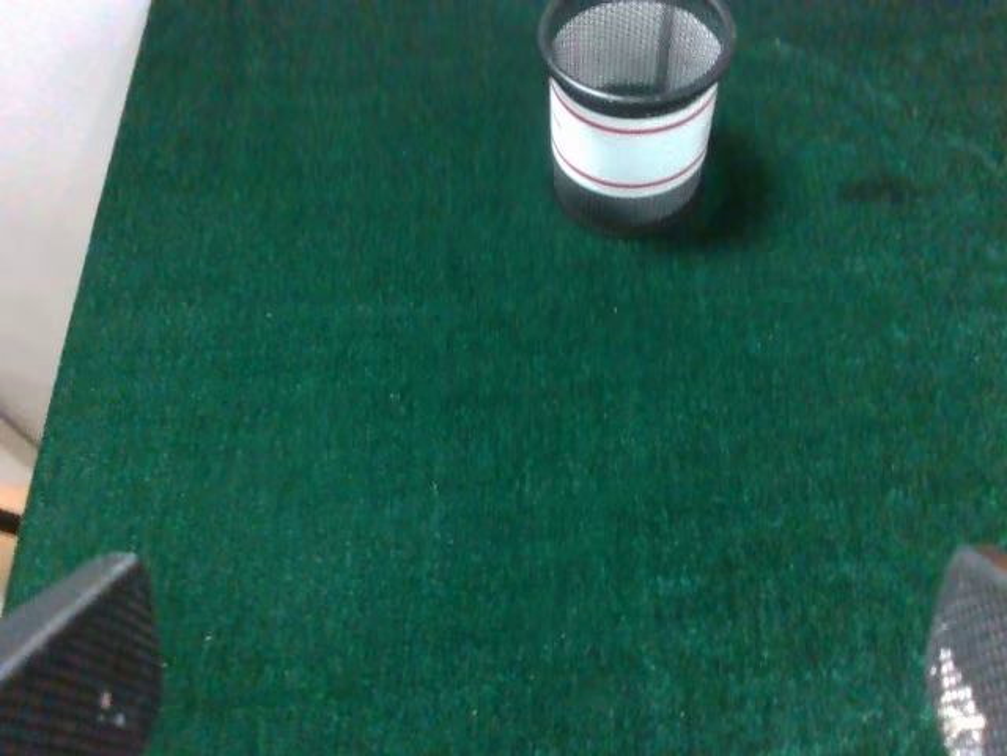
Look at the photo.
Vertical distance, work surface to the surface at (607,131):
68 millimeters.
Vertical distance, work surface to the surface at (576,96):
87 millimeters.
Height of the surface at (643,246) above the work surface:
0 millimeters.
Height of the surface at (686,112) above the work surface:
77 millimeters.
